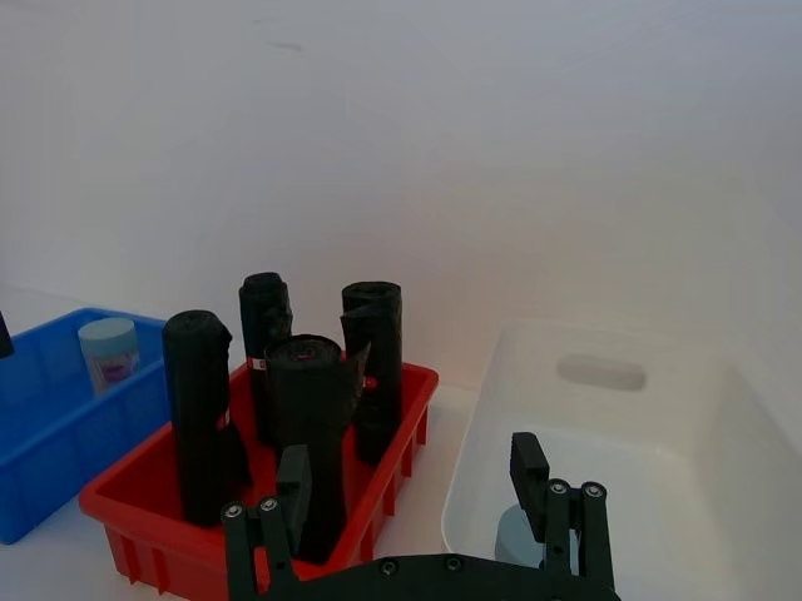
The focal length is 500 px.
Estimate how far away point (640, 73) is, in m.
0.401
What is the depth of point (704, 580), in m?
0.332
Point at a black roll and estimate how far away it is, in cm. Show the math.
Position in the image: (209, 450)
Opposite edges: (172, 421), (228, 414)
Span in pixels = √((228 − 172)² + (421 − 414)²) = 56 px
Real span ≈ 3.6 cm
Depth = focal length × real span ÷ span in pixels = 500 × 3.6 ÷ 56 = 32.1 cm
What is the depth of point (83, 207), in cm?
66.4
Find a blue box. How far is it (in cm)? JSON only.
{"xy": [63, 431], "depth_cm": 36.8}
